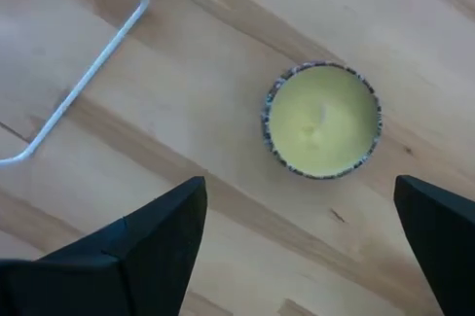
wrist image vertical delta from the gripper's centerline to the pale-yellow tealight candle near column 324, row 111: 12 mm up
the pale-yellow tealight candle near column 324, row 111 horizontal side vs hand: right
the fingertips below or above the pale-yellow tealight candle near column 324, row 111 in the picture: below
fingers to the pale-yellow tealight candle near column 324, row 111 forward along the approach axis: 63 mm
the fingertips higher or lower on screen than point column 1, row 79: lower
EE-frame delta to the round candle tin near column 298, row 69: 1 mm to the left; 33 mm up; 63 mm forward
